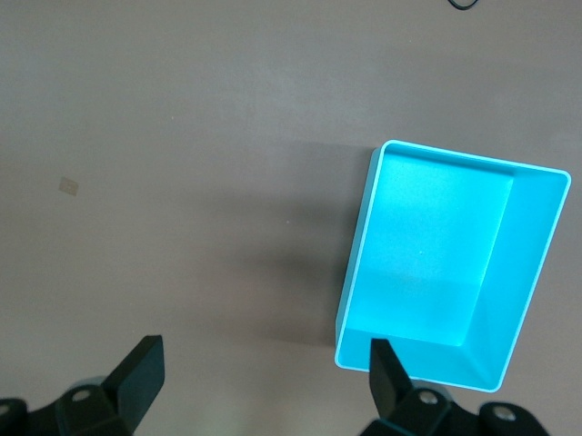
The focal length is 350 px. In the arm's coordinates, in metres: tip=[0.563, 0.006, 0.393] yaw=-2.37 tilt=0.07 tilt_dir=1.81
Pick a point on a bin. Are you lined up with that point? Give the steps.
Bin: pixel (537, 272)
Going straight down, the gripper lands at: (292, 213)
Error right in the image ~ 0.322 m
Error up in the image ~ -0.063 m
Image right, in the arm's axes = (cos(yaw), sin(yaw)) = (cos(-2.37), sin(-2.37)) = (-0.717, -0.697)
Image up, in the arm's axes = (-sin(yaw), cos(yaw)) = (0.697, -0.717)
Move = error right * image right + error up * image up = 0.322 * (-0.717, -0.697) + (-0.063) * (0.697, -0.717) = (-0.275, -0.179) m
Goal = tip + move = (0.563, 0.006) + (-0.275, -0.179) = (0.288, -0.173) m
Length of the move = sqrt((-0.275)**2 + (-0.179)**2) = 0.328 m
Lined up (within 0.02 m)? 0.328 >= 0.02, so no
